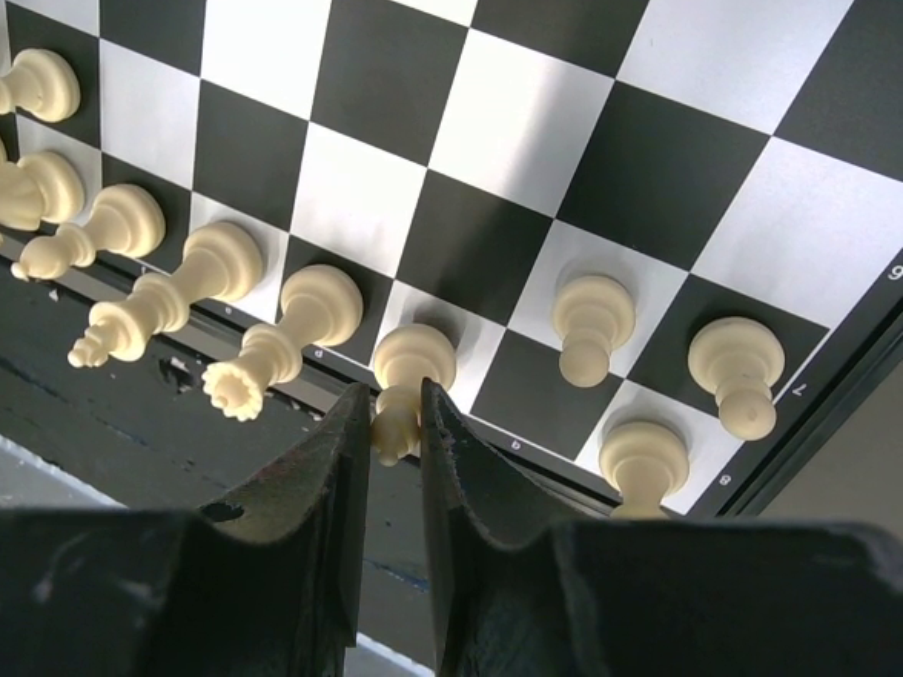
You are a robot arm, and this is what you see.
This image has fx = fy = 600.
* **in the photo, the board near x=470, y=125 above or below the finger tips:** Above.
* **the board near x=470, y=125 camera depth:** 14.9 cm.
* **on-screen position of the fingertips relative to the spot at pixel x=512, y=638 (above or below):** Above.
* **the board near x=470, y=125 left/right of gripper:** Right.
